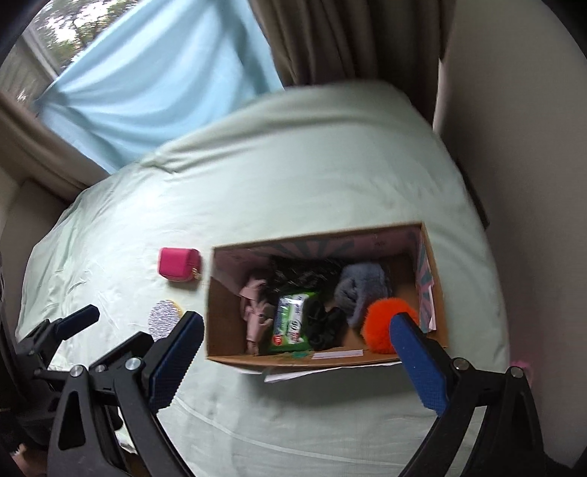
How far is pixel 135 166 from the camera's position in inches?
28.42

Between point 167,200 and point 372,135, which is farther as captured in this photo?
point 167,200

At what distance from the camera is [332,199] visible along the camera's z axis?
0.410 metres

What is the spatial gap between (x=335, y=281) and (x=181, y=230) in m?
0.371

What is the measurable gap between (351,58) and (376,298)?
2.199 ft

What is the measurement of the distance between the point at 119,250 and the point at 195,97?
0.654 meters

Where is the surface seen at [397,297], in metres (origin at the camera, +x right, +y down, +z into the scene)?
(0.149, 0.083, 0.301)

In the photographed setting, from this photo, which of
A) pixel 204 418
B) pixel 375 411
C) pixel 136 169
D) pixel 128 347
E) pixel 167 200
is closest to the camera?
pixel 128 347

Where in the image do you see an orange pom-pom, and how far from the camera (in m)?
(377,324), 0.221 m

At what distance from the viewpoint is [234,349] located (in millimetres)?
306

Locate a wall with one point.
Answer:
[520,181]

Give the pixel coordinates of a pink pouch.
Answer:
(178, 264)

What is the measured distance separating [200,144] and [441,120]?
745 millimetres

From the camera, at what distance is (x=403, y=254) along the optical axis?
1.046 feet

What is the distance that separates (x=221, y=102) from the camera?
803 mm

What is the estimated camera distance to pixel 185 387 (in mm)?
331

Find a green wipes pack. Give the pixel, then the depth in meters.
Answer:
(290,321), 0.298 meters

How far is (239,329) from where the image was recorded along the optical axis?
0.330 metres

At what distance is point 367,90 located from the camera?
482 mm

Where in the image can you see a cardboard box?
(226,354)

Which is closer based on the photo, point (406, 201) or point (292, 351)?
point (292, 351)

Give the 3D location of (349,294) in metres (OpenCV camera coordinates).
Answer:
(0.069, 0.069, 0.273)

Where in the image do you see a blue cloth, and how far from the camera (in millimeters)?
(151, 86), 656 millimeters
